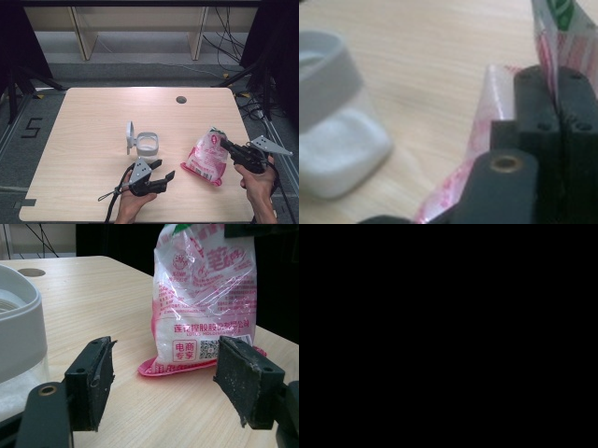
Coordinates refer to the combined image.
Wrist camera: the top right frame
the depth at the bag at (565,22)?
4.5 in

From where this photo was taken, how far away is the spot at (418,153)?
13.3 in

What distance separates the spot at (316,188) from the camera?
12.6 in

